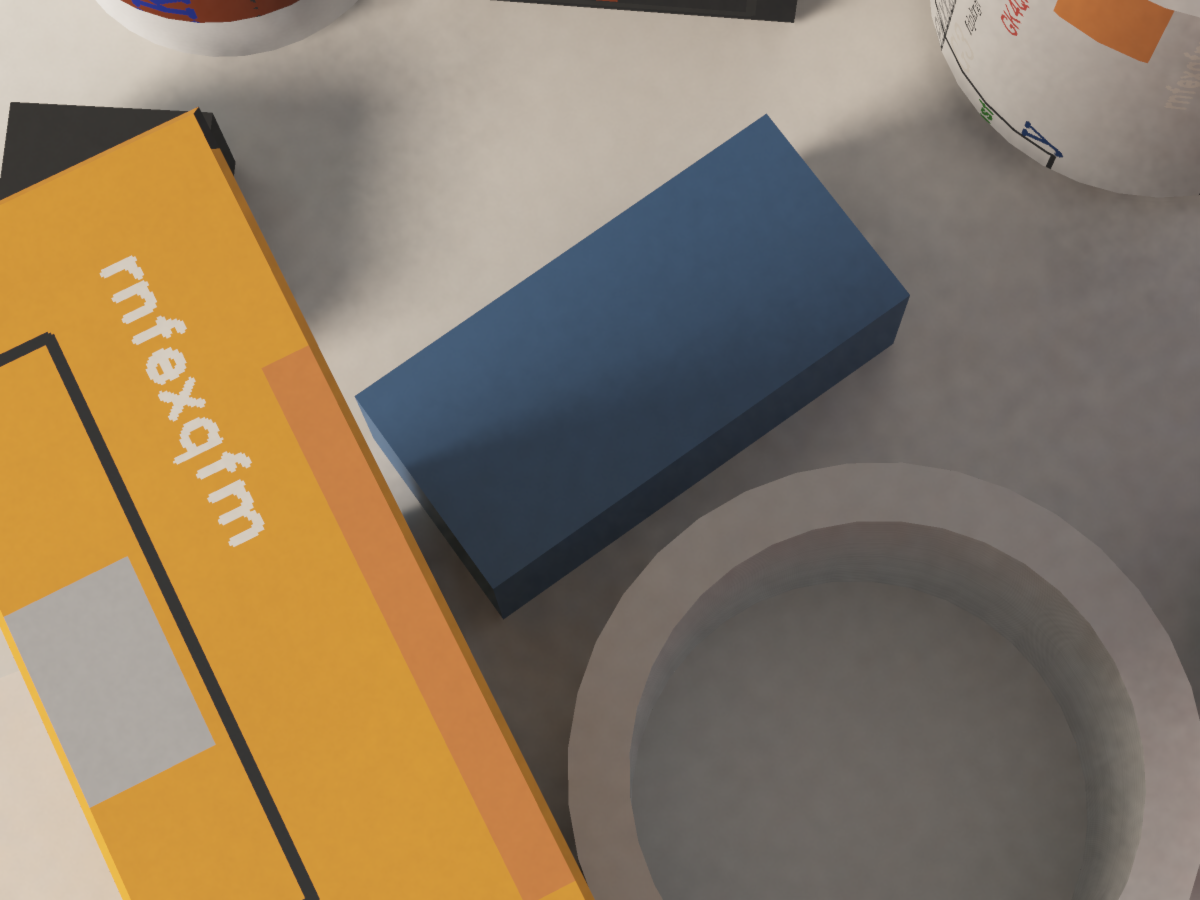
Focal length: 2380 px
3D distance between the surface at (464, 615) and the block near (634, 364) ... 2 in
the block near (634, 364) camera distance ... 15 in
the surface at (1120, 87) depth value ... 15 in
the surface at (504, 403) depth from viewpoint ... 15 in
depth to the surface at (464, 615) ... 16 in
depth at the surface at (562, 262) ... 15 in
